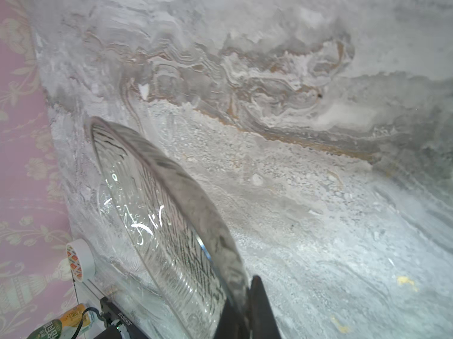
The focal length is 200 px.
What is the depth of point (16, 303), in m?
0.501
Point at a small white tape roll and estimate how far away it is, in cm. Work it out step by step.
Pixel: (79, 255)
Edges: (75, 240), (86, 279)
Apparent span = √((86 - 75)² + (279 - 240)²) = 41 px
Real span ≈ 8.6 cm
Distance from the camera = focal length · real span / apparent span = 200 · 8.6 / 41 = 42.0 cm
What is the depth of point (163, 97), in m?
0.225
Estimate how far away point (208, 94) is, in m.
0.189
